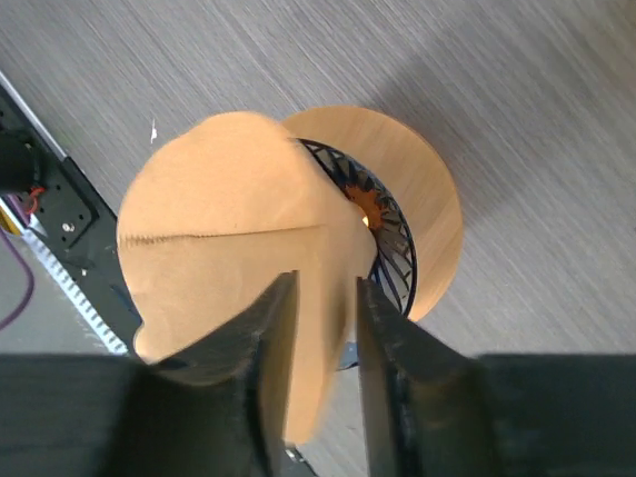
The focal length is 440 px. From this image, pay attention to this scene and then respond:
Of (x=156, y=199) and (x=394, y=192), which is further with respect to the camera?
(x=394, y=192)

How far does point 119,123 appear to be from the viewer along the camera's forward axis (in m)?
0.426

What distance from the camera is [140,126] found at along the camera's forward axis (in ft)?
1.370

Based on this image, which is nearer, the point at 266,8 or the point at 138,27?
the point at 266,8

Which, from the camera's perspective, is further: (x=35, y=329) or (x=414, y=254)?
(x=35, y=329)

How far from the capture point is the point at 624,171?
28.2 centimetres

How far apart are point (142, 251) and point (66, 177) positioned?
37.0 cm

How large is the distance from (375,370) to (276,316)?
2.8 cm

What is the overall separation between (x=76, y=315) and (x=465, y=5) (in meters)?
0.509

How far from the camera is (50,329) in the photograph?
538 mm

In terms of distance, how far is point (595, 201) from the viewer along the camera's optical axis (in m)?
0.293

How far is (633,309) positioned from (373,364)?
303 mm

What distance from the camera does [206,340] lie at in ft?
0.293

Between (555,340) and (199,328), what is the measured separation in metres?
0.286

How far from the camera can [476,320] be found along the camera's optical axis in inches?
13.61

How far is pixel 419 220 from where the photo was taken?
0.199 meters

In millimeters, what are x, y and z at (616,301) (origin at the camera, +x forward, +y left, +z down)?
(304, -215, 46)

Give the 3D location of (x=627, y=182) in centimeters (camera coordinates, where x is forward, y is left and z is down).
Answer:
(28.3, -20.9, -3.8)

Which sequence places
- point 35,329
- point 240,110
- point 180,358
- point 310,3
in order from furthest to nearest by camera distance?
point 35,329, point 240,110, point 310,3, point 180,358

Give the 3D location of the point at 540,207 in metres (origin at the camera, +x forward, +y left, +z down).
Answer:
(0.307, -0.161, -0.022)

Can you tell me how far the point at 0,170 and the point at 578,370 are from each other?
1.695 feet

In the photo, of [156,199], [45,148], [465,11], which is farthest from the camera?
[45,148]

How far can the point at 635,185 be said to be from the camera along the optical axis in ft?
0.925
